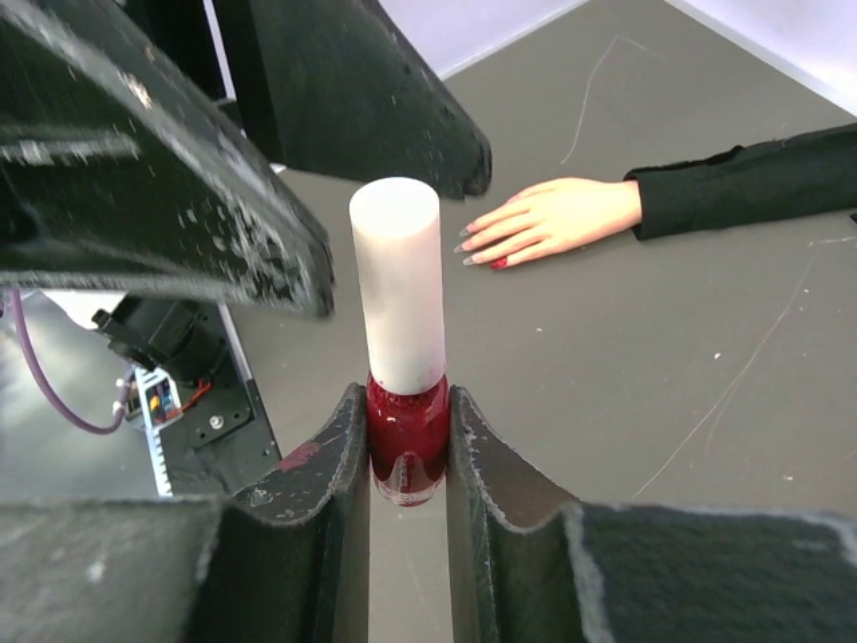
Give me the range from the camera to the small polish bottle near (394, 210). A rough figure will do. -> The small polish bottle near (394, 210) sits about 3 in away.
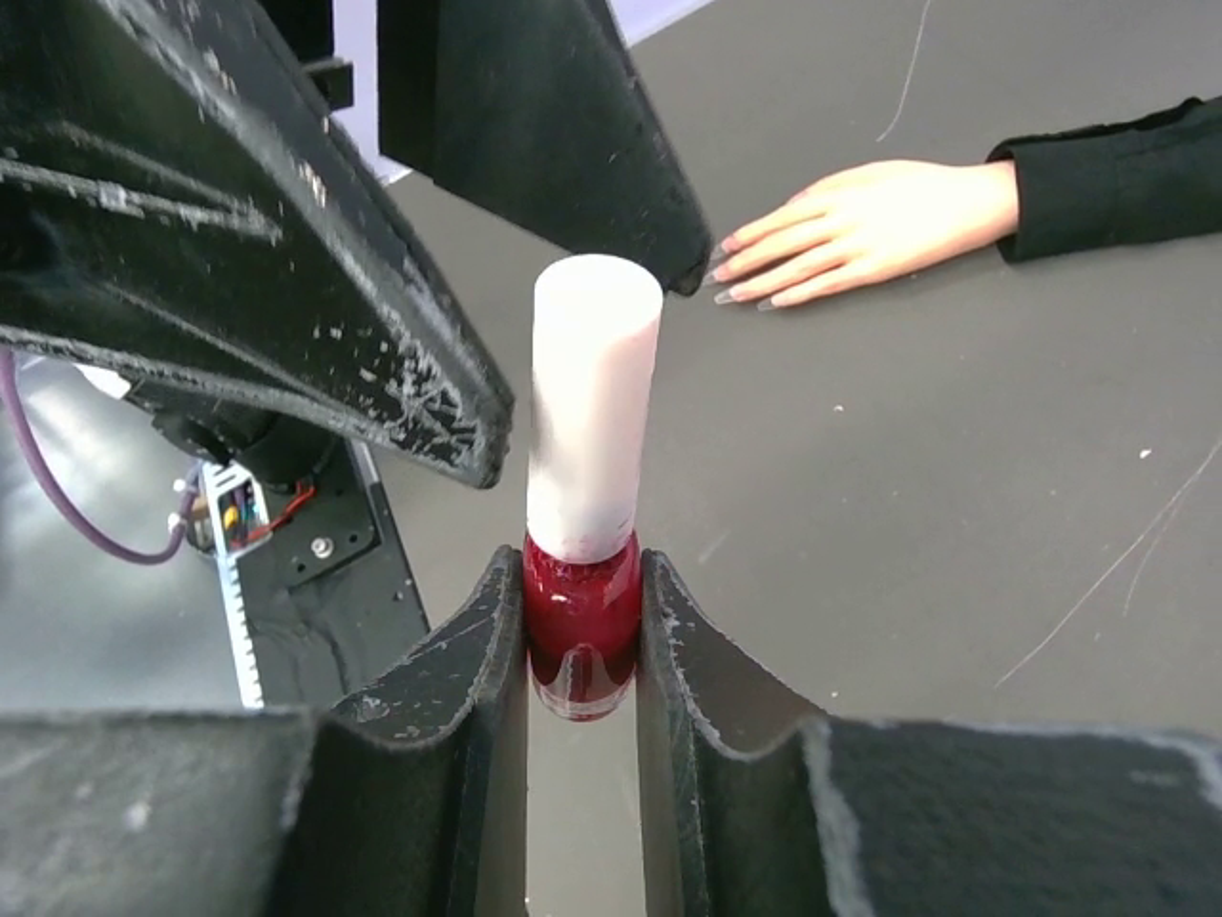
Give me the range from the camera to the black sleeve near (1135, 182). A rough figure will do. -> The black sleeve near (1135, 182) sits about 17 in away.
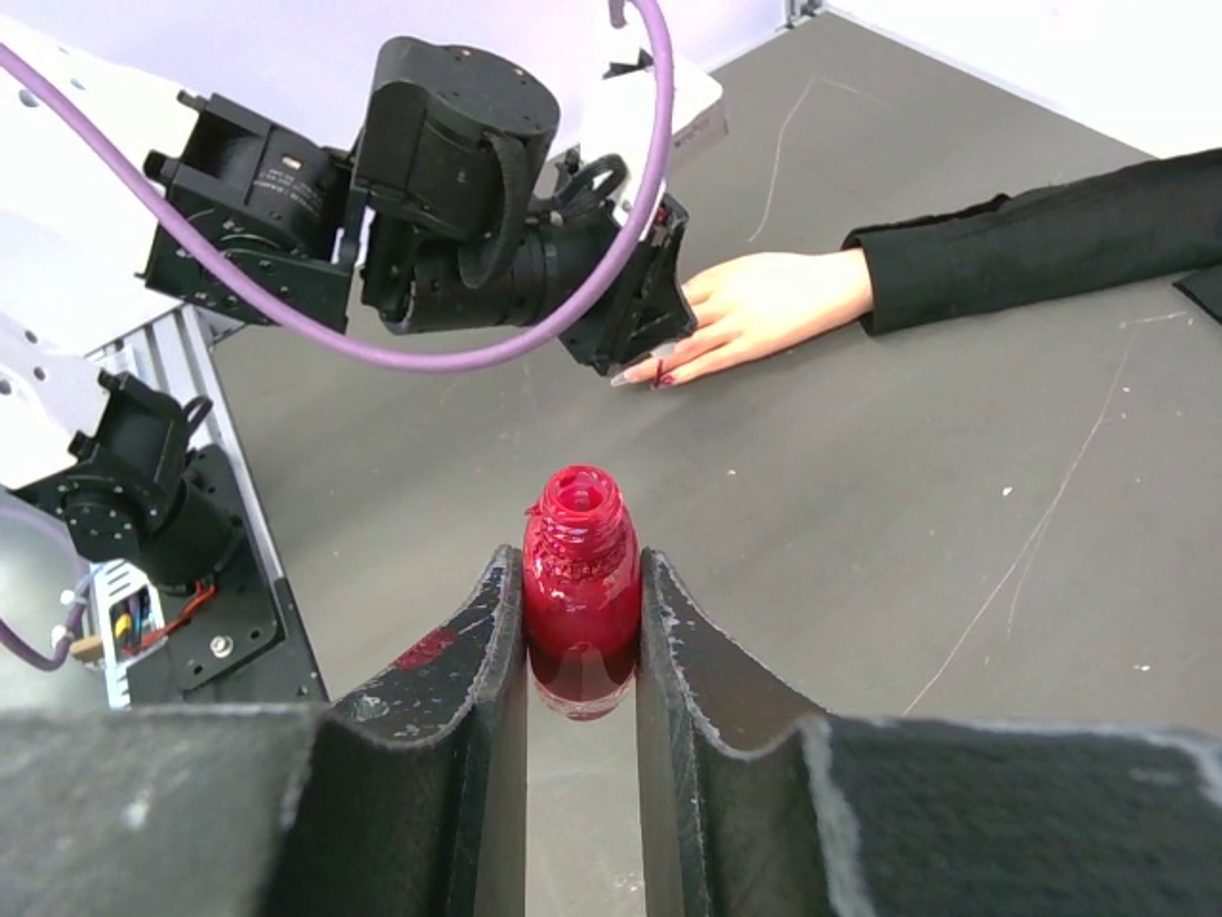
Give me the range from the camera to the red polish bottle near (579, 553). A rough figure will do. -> The red polish bottle near (579, 553) sits about 5 in away.
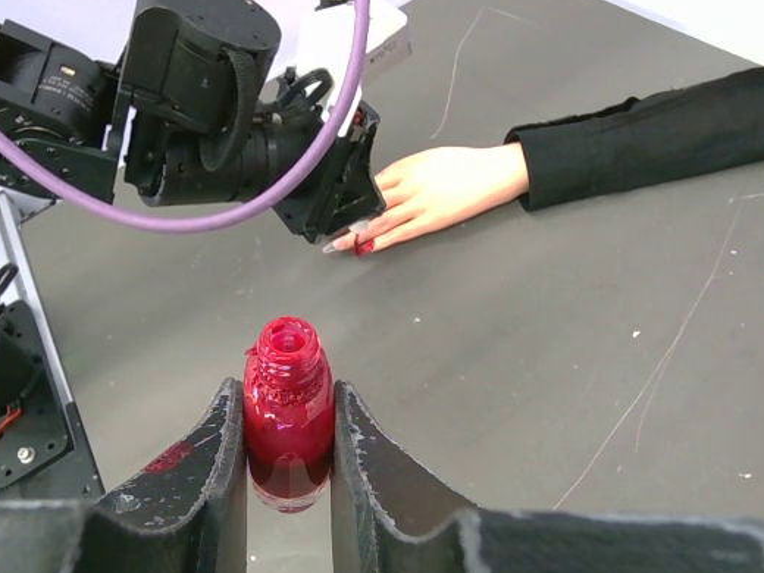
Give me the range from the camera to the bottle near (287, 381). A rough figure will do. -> The bottle near (287, 381) sits about 5 in away.
